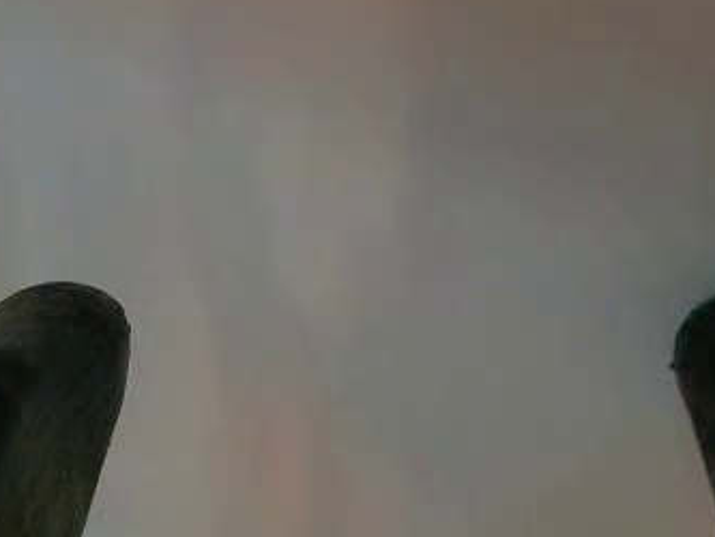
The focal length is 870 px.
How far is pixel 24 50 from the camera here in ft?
0.444

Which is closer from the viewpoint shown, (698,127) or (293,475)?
(698,127)

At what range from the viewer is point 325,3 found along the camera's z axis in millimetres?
107

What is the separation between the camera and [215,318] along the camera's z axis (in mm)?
139

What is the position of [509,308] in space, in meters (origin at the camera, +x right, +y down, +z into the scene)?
(0.019, 0.005, 0.112)

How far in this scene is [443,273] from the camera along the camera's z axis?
0.116 meters

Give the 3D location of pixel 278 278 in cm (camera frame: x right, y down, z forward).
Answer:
(-1.2, 0.2, 12.9)

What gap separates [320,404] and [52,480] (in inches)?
2.64

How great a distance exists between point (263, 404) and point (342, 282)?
0.031 m

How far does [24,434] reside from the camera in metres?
0.068

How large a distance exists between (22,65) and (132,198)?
2.8 centimetres

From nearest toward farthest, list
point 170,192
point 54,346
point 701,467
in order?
point 54,346
point 701,467
point 170,192

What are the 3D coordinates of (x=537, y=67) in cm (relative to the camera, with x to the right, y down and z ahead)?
(2.0, -2.3, 9.9)

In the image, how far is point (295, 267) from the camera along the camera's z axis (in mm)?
127

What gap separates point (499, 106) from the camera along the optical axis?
10.3cm

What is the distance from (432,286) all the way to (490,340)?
11 millimetres

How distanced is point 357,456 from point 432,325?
3.0 cm

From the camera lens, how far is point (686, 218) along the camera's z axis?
0.320 feet

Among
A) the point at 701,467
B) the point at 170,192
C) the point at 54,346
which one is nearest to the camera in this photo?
the point at 54,346

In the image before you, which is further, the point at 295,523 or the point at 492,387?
the point at 295,523

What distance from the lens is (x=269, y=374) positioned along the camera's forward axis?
139 millimetres

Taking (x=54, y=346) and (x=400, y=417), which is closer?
(x=54, y=346)

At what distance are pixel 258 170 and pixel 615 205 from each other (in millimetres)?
49
